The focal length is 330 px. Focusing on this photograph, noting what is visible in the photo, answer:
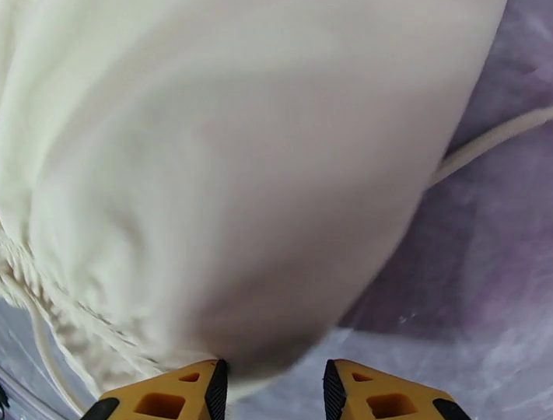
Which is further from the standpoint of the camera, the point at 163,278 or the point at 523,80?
the point at 163,278

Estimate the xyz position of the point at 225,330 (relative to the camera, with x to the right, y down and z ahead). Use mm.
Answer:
(-18, 43, 111)

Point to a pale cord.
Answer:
(498,136)

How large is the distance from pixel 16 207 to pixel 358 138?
168mm

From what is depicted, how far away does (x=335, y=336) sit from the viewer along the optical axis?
10.8 cm

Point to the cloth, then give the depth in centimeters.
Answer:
(226, 166), 9.9 centimeters

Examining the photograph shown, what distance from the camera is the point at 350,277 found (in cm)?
10.2

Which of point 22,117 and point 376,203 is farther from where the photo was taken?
point 22,117

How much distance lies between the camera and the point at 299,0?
0.08 m

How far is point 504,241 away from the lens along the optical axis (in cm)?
8.6

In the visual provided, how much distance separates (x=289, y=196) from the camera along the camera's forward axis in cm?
9.9

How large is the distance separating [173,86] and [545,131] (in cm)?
12.2

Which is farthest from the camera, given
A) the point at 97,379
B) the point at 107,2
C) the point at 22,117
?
the point at 97,379

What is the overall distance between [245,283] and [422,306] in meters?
0.06

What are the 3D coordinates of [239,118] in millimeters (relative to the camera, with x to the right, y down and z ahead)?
(-11, -27, 95)

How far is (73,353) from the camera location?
0.14 meters

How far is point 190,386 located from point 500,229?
0.10m

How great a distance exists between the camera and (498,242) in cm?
8.7

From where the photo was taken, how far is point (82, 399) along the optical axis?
0.17 meters
